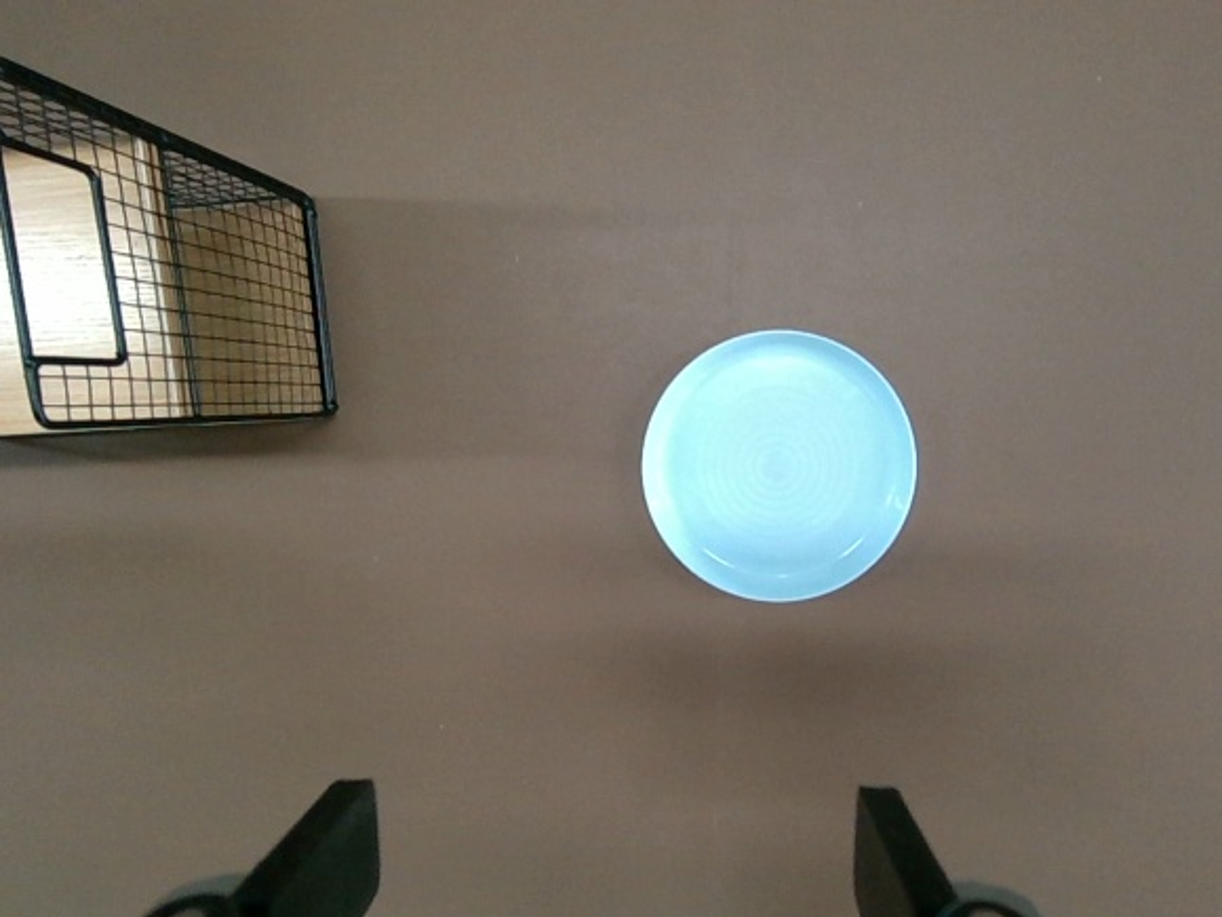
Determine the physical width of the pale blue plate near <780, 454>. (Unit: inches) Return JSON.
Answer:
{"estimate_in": 7.3}
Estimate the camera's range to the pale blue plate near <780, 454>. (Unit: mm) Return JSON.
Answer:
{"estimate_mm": 569}
